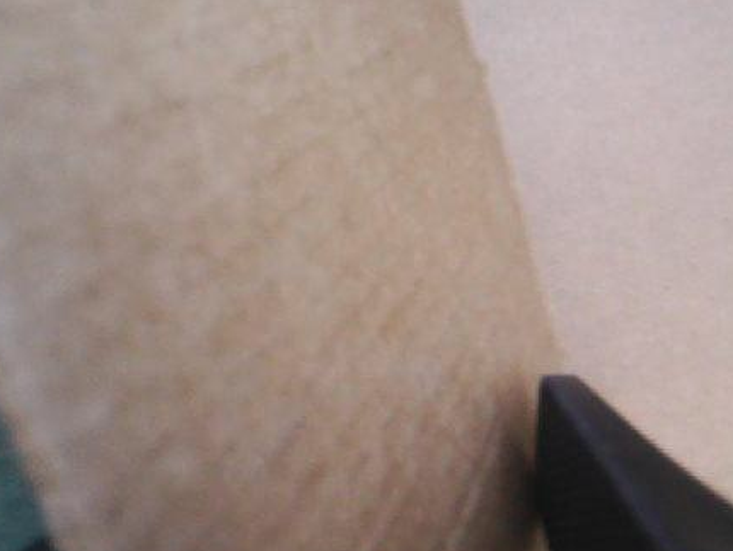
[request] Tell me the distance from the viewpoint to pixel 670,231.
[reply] 17.6 cm.
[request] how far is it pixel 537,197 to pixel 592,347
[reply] 3.5 cm.
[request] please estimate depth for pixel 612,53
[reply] 16.7 cm.
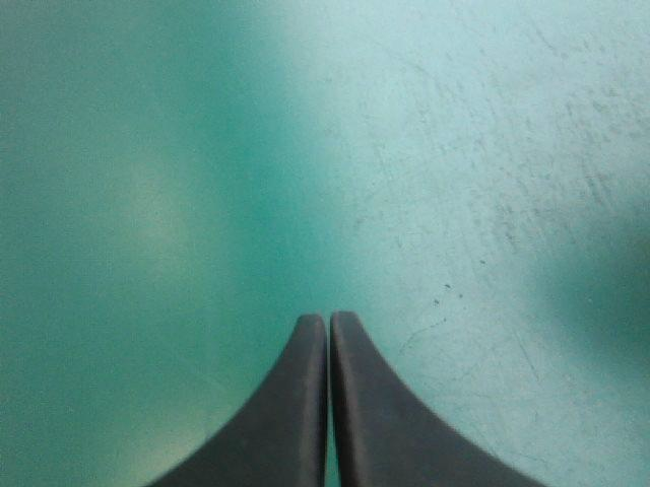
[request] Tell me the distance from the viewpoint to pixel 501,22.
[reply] 42.9 cm.
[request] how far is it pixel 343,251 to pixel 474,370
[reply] 12.2 cm.
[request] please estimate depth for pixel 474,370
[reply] 33.2 cm.
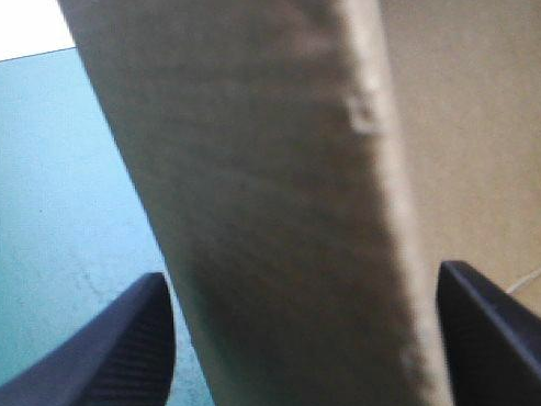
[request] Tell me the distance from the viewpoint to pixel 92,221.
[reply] 47.3 cm.
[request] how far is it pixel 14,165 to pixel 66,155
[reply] 4.2 cm.
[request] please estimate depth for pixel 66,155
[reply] 50.5 cm.
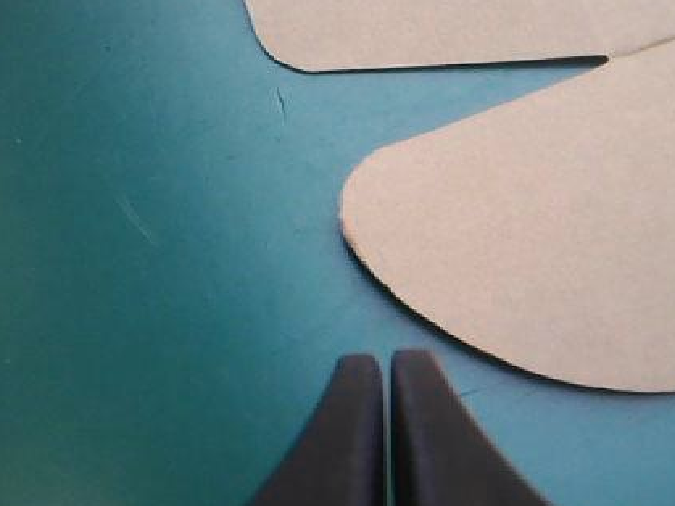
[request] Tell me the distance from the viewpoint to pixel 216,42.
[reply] 25.0 cm.
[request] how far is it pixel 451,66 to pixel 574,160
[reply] 4.7 cm.
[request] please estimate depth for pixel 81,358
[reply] 22.5 cm.
